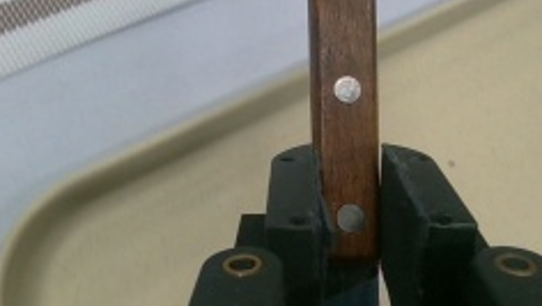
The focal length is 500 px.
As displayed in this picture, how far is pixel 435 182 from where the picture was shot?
0.086 meters

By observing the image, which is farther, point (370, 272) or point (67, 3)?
point (67, 3)

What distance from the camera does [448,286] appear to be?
2.96 inches

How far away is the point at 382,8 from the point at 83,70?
118mm

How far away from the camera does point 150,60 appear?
6.87 inches

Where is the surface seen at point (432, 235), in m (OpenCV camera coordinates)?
(0.024, 0.013, 0.073)

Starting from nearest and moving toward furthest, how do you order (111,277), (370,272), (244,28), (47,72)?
(370,272), (111,277), (47,72), (244,28)

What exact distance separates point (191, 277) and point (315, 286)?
0.249ft

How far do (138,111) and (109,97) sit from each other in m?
0.011

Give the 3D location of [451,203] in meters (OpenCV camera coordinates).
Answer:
(0.029, 0.008, 0.079)

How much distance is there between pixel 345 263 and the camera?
0.096 meters

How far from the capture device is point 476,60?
19.8 centimetres

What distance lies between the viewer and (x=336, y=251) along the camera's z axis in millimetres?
96

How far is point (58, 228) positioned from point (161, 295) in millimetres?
33

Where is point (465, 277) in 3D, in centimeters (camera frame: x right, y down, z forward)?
(3.0, 1.9, 7.5)

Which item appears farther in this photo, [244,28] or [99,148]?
[244,28]

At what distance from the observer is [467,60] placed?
0.648ft

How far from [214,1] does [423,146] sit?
0.094 m

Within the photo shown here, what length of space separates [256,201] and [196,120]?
3.0cm

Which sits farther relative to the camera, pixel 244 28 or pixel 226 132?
pixel 244 28

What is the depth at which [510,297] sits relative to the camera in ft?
0.206

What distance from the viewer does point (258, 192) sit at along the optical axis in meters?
0.157

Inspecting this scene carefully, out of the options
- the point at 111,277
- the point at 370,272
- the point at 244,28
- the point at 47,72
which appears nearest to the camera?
the point at 370,272
